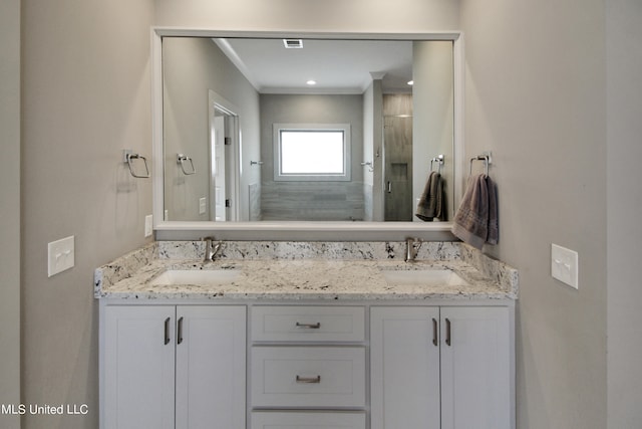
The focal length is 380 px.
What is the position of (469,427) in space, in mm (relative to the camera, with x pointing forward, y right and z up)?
(1565, 617, -881)

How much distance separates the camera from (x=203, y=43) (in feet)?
6.95

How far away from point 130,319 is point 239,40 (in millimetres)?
1542

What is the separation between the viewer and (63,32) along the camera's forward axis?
136 cm

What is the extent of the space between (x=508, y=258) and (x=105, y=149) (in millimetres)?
1786

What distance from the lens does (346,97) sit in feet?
7.02

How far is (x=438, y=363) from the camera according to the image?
5.15ft

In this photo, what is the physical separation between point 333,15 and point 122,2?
1052 millimetres

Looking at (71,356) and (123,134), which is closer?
(71,356)

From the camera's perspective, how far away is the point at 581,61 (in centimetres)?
110

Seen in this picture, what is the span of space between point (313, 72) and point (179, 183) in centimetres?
99

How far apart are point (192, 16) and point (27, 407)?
6.32 feet

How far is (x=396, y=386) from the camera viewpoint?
5.15 feet

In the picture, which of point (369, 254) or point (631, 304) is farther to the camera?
point (369, 254)

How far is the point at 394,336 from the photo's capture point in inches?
62.1

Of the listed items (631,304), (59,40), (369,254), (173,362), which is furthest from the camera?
(369,254)

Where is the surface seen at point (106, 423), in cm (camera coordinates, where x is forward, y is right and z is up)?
(158, -90, -88)

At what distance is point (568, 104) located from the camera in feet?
3.81

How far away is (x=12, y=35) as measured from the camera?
3.61ft

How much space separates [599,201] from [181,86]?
2045mm

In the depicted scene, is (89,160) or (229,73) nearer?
(89,160)

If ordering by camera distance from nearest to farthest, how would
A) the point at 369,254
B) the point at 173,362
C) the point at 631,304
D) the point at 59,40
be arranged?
the point at 631,304 → the point at 59,40 → the point at 173,362 → the point at 369,254

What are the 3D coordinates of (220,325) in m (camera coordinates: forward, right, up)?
(1.58, -0.42, -0.46)
